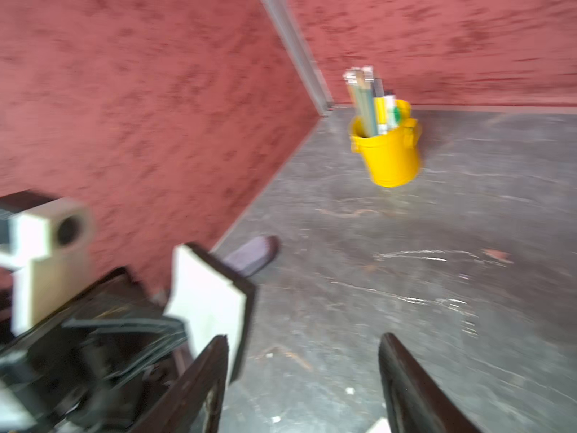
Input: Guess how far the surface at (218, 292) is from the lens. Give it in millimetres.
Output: 150
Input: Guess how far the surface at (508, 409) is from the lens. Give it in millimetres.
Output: 231
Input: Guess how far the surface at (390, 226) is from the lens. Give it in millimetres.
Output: 410
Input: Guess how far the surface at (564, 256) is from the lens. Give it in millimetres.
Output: 264
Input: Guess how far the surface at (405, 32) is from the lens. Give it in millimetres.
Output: 454
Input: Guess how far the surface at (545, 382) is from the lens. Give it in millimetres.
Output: 226
